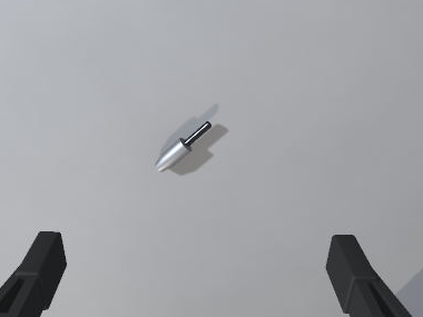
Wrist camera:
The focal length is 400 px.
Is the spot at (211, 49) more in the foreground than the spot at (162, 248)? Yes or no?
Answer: yes
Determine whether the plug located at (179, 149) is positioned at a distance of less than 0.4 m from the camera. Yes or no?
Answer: yes
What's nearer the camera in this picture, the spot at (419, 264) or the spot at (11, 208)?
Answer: the spot at (11, 208)
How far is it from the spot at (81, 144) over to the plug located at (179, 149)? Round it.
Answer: 0.06 m
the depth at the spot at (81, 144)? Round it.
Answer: 0.22 m
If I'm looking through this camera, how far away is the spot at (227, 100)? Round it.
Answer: 0.22 m
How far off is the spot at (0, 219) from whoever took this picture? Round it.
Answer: 0.25 m
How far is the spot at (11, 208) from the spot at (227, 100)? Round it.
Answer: 0.15 m
